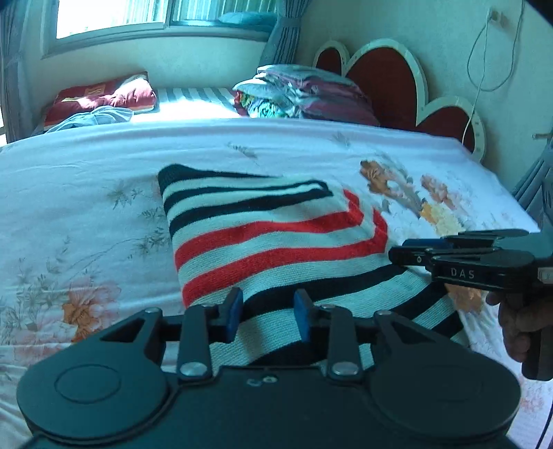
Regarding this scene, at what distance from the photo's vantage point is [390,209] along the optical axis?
1.225 feet

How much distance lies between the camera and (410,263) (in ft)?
0.700

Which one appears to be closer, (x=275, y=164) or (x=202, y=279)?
(x=202, y=279)

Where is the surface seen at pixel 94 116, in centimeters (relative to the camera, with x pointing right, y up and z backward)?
(-53.0, 35.5, -57.9)

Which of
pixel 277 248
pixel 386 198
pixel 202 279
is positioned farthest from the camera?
pixel 386 198

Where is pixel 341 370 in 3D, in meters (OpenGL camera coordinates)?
(0.019, -0.036, -0.059)

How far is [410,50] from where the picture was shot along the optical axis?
1032 millimetres

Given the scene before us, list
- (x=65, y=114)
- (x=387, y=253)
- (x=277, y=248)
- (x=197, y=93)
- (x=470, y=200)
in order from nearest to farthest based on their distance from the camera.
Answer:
(x=277, y=248)
(x=387, y=253)
(x=470, y=200)
(x=65, y=114)
(x=197, y=93)

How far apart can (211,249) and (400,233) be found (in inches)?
10.66

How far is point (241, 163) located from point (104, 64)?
162.1cm

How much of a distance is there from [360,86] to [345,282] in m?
1.596

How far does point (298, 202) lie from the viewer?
259 mm

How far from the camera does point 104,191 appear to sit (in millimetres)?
268

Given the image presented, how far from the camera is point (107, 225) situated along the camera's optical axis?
0.785ft

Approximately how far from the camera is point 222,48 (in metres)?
1.426

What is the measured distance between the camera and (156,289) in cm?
20.7

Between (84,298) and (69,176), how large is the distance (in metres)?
0.198

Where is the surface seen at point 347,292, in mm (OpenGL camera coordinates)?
(60, -46, -193)

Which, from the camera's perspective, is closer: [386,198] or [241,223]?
[241,223]

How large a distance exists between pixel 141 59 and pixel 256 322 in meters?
1.819

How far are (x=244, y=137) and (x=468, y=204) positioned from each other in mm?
515

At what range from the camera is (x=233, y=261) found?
0.190 m

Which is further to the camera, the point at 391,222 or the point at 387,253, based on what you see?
the point at 391,222
